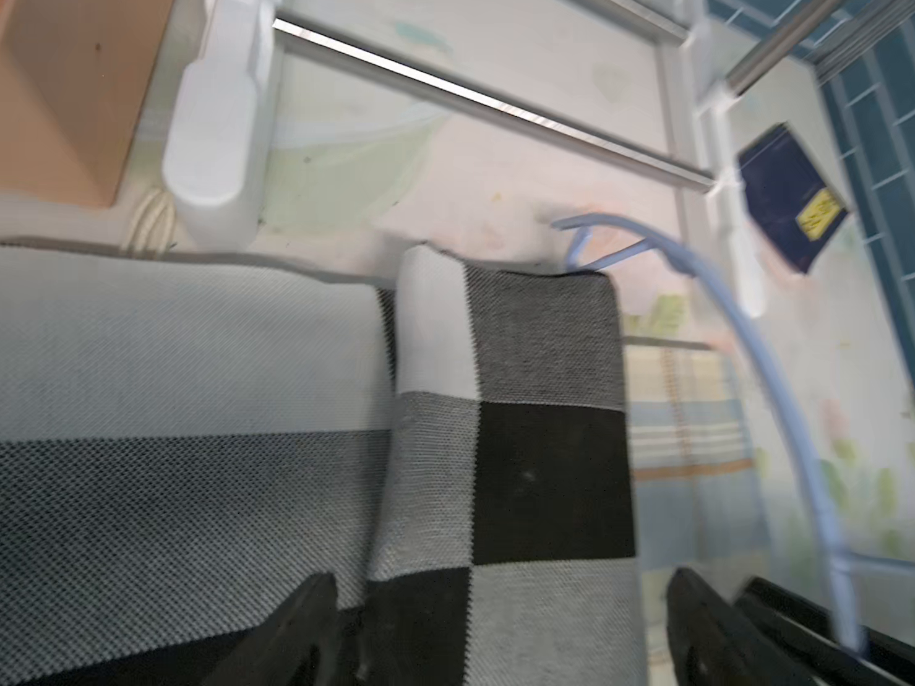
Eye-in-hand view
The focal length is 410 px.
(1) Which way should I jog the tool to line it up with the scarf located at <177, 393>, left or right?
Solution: To bring the tool in line with the scarf located at <177, 393>, nudge it left.
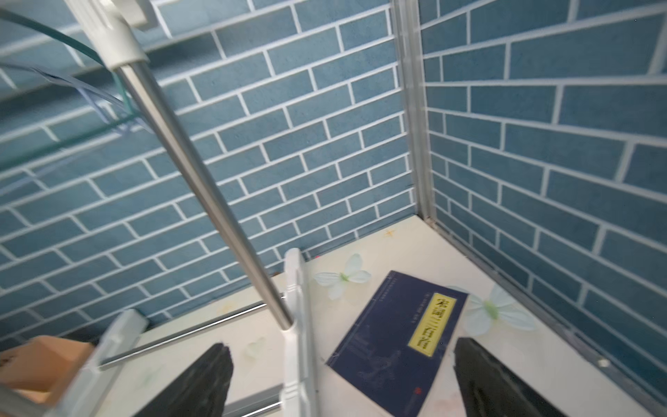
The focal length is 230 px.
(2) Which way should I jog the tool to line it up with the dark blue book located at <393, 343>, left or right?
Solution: To bring the tool in line with the dark blue book located at <393, 343>, nudge it right.
